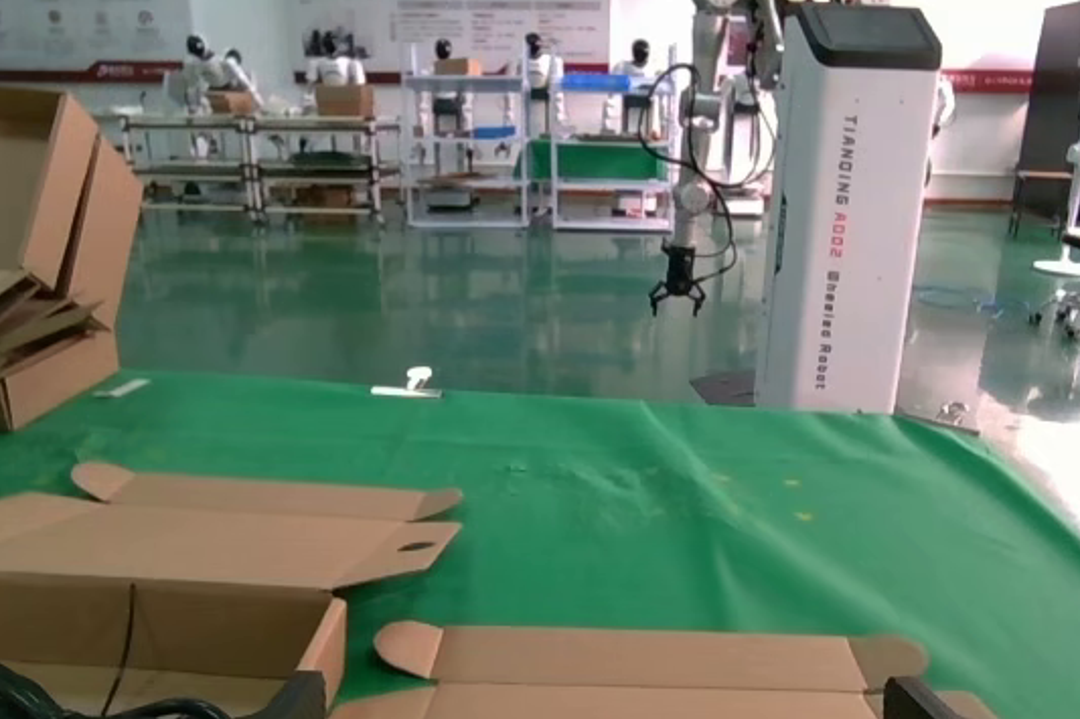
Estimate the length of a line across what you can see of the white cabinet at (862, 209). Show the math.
Actual span ≈ 29.4 cm
Opposite edges: (772, 202), (921, 214)
Span in pixels = √((921 − 772)² + (214 − 202)²) = 149 px
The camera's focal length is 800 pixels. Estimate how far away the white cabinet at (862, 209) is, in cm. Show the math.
Depth = focal length × actual span / span in pixels = 800 × 29.4 / 149 = 157.9 cm
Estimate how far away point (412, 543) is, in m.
0.516
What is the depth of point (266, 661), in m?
0.428
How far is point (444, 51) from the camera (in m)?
5.680
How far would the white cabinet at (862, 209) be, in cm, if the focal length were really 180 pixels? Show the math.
Depth = focal length × actual span / span in pixels = 180 × 29.4 / 149 = 35.5 cm
